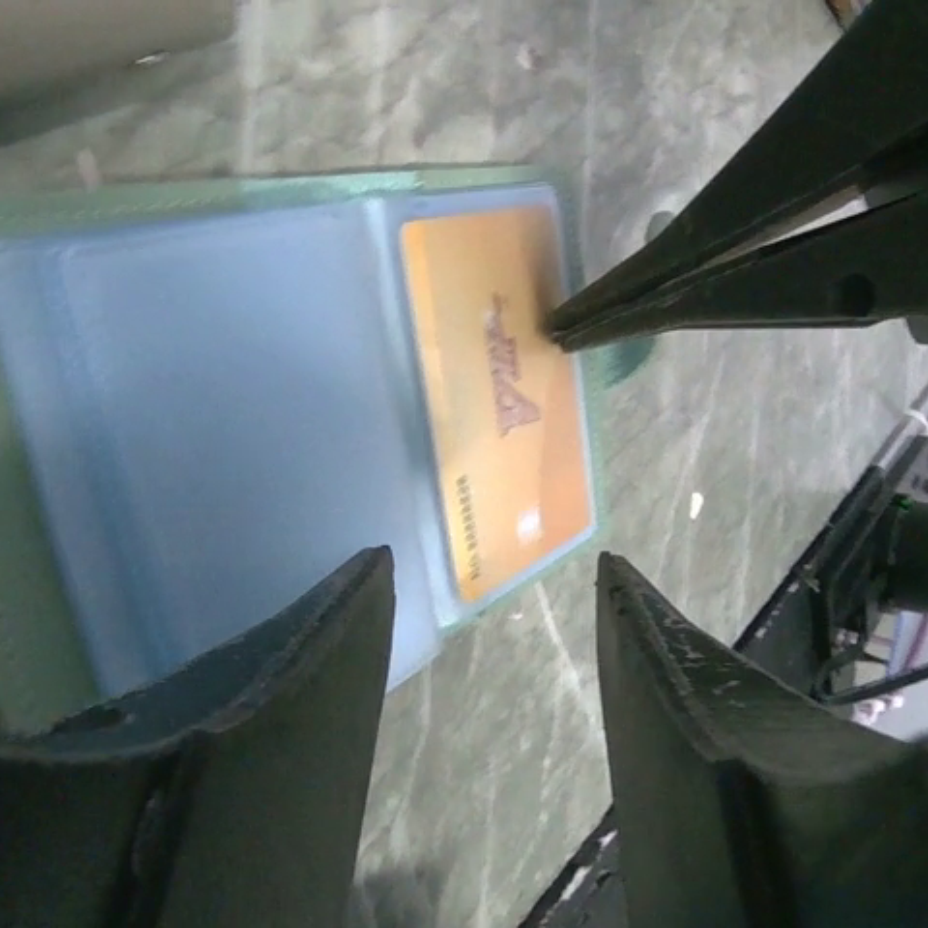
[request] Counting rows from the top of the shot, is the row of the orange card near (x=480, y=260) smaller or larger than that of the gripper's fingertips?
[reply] smaller
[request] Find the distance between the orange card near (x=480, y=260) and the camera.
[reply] 18.9 centimetres
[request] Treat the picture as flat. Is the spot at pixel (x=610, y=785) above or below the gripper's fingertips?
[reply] below
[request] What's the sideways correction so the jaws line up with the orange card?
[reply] 0.5 centimetres to the left
